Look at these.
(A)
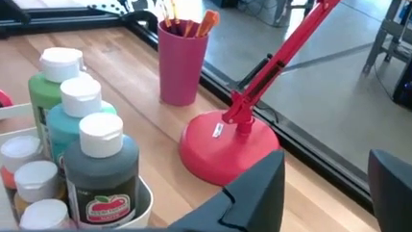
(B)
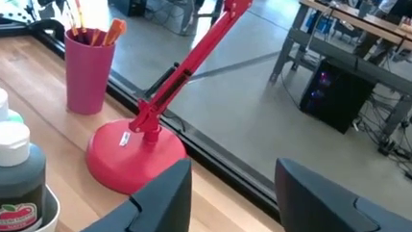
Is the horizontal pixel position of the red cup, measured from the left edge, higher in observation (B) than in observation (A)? No.
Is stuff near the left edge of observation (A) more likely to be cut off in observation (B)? Yes.
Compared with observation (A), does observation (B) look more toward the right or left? Right.
